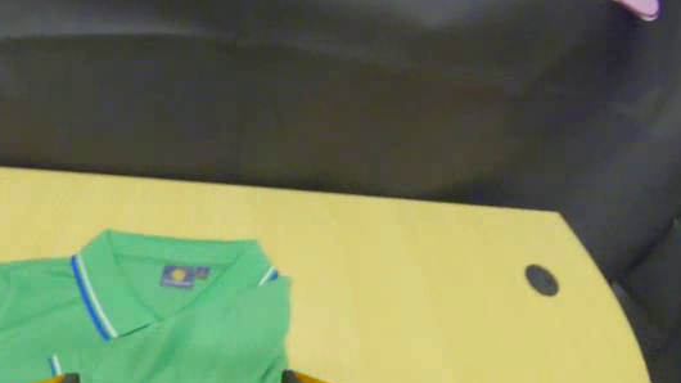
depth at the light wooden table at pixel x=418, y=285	41cm
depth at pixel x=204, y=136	42cm
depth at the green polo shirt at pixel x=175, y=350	26cm
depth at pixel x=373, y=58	41cm
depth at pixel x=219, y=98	40cm
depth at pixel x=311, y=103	43cm
